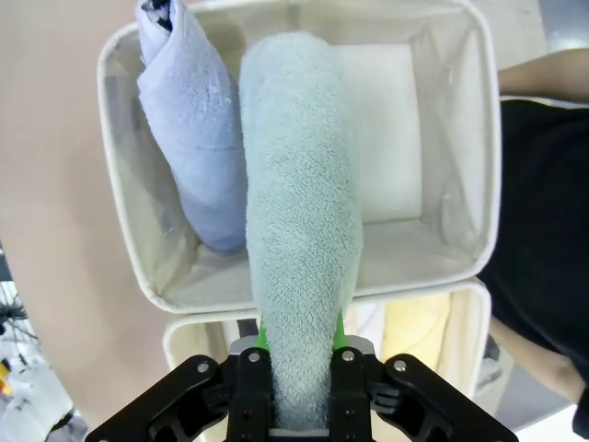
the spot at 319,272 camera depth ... 120 mm
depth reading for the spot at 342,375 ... 94 mm
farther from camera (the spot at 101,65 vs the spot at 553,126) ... The spot at 553,126
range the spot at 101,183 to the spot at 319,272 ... 338 mm
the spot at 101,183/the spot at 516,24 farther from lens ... The spot at 516,24
